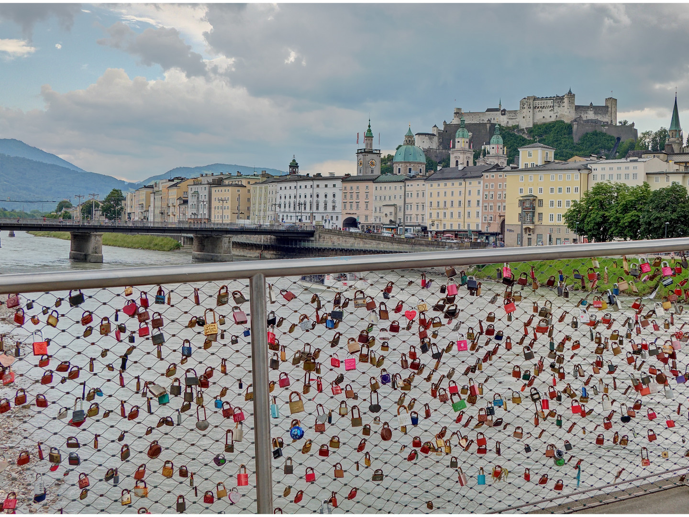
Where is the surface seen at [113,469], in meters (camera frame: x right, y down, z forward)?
(-0.59, 0.54, 2.03)

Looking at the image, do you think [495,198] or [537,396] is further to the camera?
[495,198]

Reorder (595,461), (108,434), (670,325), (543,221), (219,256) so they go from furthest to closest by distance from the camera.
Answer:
(543,221)
(219,256)
(108,434)
(595,461)
(670,325)

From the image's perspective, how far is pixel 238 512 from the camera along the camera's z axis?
8.02 feet

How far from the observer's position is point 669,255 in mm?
2397

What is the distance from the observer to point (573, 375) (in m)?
2.42

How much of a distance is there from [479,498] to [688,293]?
2.89m

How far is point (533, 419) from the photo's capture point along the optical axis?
2.49 metres

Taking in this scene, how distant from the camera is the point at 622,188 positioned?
52.3 meters

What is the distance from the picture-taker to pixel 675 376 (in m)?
2.50

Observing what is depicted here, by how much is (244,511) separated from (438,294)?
3.10 ft

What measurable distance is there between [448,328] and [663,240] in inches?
30.8

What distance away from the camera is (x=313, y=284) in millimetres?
2033

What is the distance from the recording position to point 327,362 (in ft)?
7.13

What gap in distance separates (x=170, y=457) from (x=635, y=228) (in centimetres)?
4784

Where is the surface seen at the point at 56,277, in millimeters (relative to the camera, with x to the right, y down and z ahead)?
(-607, 40, 1690)

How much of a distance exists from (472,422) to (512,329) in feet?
1.06

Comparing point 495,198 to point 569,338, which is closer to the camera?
point 569,338

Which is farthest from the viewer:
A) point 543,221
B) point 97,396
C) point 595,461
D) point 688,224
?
point 543,221

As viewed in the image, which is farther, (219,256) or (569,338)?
(219,256)

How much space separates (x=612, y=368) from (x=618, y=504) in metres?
0.42

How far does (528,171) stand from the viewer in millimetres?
69938

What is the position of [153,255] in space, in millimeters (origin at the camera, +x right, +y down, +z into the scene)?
(-14511, -201, 60056)
